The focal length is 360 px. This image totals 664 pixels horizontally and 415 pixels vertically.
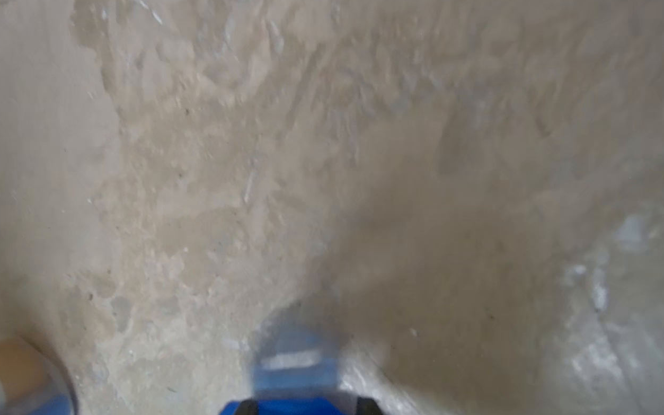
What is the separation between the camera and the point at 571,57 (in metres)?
0.084

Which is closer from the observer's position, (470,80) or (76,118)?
(470,80)

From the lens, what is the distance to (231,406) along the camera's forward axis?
5.04 inches

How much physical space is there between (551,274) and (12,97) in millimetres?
213

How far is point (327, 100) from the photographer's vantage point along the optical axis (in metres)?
0.103

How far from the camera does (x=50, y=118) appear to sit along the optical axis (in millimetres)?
142

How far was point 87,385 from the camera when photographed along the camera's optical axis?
0.514 ft

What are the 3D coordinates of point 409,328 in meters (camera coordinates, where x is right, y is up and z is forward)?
(0.022, -0.032, 0.103)

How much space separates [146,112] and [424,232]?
0.103m

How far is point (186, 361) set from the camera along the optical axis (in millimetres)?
133

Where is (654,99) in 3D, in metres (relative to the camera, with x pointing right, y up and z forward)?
(0.067, 0.021, 0.081)

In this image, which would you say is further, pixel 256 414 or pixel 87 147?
pixel 87 147

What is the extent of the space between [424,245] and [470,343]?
0.027 meters

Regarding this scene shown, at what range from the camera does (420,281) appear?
10.0 centimetres

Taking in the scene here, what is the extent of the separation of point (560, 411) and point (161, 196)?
13.5 centimetres

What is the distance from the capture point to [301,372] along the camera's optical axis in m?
0.116

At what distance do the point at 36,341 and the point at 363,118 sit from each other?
0.191m

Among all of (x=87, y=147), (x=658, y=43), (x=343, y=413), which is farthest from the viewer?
(x=87, y=147)

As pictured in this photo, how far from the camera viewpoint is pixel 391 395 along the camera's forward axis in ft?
0.351

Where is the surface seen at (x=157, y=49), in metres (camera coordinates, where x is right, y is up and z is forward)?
(-0.061, 0.051, 0.120)

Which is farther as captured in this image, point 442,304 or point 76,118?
point 76,118

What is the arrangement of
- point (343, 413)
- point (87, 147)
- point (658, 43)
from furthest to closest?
1. point (87, 147)
2. point (343, 413)
3. point (658, 43)

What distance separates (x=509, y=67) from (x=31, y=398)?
22.7 cm
